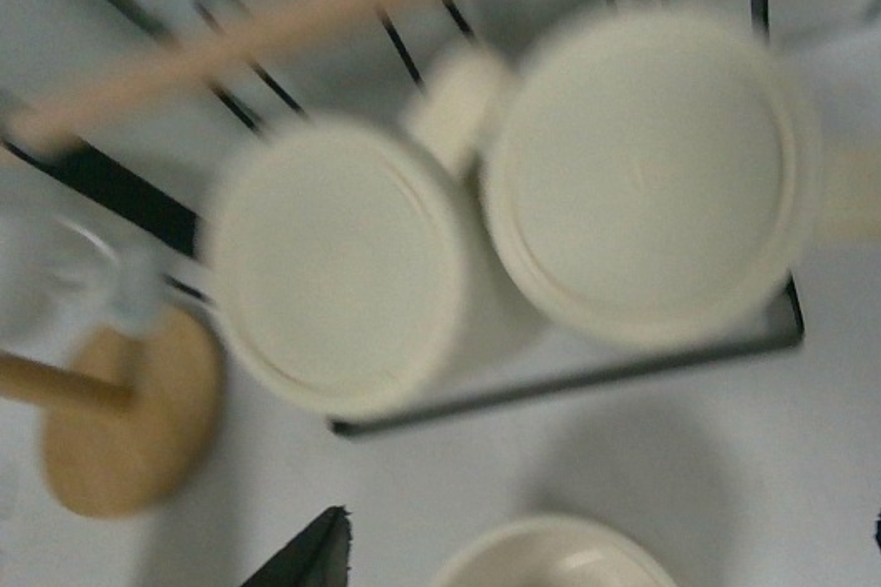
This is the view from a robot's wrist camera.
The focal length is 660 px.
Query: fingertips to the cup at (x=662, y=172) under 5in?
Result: Yep.
